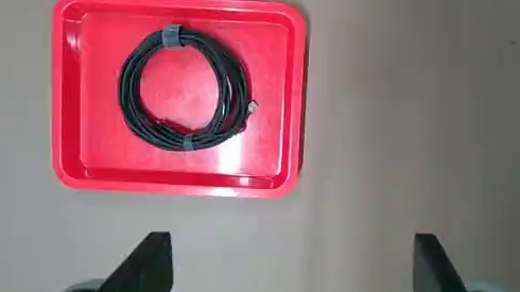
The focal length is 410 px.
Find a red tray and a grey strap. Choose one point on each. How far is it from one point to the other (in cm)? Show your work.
Red tray: at (98, 26), depth ~ 57.4 cm
Grey strap: at (171, 31), depth ~ 54.6 cm
Offset across the image ~ 11.5 cm
Depth offset = 57.4 - 54.6 = 2.8 cm
Distance = sqrt(offset across the image**2 + depth offset**2) = sqrt(11.5**2 + 2.8**2) = 11.8 cm
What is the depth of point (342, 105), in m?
0.589
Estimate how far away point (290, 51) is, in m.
0.572
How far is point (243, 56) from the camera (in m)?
0.582
